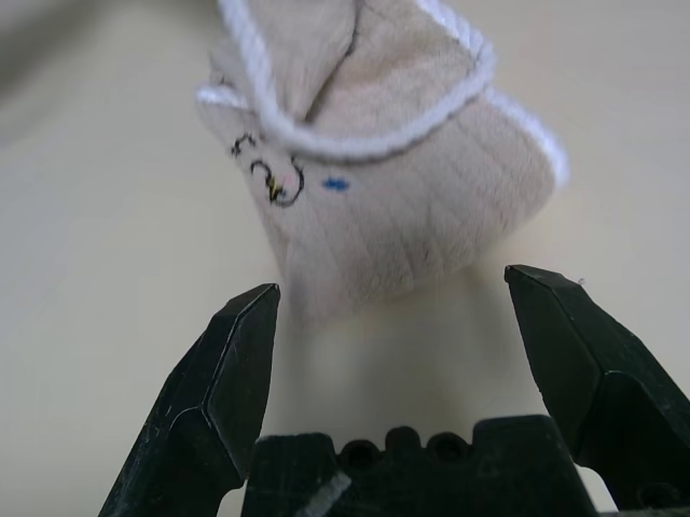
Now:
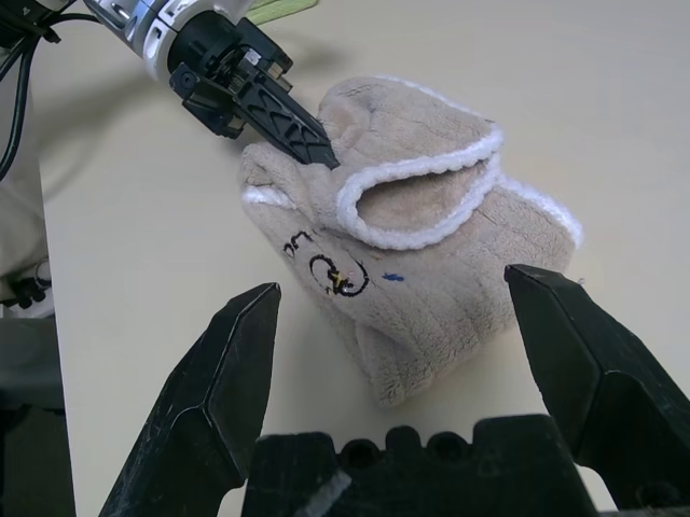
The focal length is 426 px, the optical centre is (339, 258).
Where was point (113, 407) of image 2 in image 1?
[36, 374]
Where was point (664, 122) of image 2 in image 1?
out of view
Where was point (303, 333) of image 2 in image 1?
hidden
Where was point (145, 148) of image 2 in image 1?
[114, 72]
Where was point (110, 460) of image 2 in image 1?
[24, 435]
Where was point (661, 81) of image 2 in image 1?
out of view
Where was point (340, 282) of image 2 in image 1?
moved
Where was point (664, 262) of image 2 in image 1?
out of view
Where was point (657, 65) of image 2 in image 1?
out of view
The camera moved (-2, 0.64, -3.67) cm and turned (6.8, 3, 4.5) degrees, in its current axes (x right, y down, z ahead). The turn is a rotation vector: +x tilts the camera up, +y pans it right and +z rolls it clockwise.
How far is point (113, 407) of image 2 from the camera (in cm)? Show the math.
Same point in image 1: (36, 374)
Lens distortion: small
Corrected for the turn = (36, 374) rotated by (-6.8, -3, -4.5) degrees = (-1, 463)
Shift in x = -1 - 113 = -114 px
Pixels from centre = -1 - 339 = -340 px
Depth = (focal length × move right - pixels from centre × move ahead) / shift = (426 × (-2) - (-340) × (-3.67)) / (-114) = (-852 - 1247.8) / (-114) = -2099.8 / (-114) = 18.4 cm
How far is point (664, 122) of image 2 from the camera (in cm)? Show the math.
Same point in image 1: out of view, so can't triangulate
Depth ≈ 28.7 cm
